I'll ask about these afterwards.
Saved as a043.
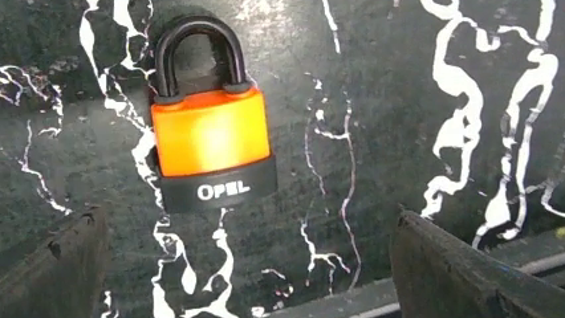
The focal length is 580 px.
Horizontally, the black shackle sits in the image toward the left.
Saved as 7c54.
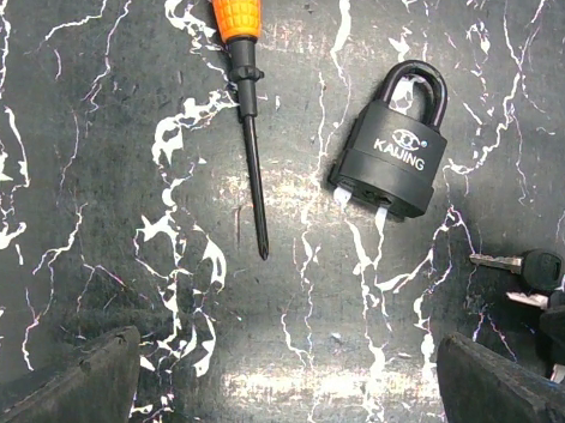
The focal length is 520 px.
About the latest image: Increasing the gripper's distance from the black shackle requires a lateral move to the left.
